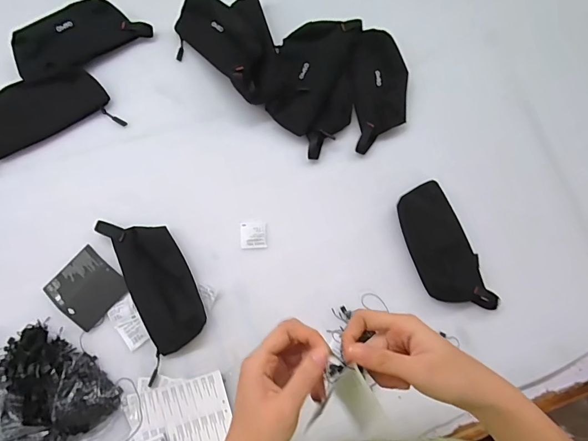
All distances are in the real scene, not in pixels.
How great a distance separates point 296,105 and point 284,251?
0.239 m

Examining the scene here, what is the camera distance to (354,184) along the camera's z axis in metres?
0.616

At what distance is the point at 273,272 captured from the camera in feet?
1.920

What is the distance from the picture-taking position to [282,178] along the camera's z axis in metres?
0.613

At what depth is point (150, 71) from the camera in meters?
0.645

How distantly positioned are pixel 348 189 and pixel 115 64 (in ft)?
1.463

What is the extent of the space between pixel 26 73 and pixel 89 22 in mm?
131

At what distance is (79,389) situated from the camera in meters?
0.503

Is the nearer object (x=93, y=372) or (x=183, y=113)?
(x=93, y=372)

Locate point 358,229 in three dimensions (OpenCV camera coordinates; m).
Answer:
(0.102, 0.014, 0.602)

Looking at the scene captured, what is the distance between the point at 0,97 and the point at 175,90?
264 mm

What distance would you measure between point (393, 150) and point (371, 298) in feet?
0.811

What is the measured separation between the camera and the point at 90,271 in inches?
21.93

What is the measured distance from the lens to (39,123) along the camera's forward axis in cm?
60.7

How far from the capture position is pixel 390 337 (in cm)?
32.9

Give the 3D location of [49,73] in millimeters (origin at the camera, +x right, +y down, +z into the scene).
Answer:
(-394, -237, 608)

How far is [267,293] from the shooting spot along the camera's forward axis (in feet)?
1.897

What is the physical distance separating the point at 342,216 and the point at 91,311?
0.402 meters

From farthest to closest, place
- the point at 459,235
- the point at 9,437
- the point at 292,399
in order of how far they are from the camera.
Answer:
the point at 459,235, the point at 9,437, the point at 292,399

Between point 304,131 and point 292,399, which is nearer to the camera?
point 292,399

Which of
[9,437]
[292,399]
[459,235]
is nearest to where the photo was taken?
[292,399]

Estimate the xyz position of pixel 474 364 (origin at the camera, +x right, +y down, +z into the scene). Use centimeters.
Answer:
(15.0, 12.0, 31.4)

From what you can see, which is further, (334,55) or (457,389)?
(334,55)
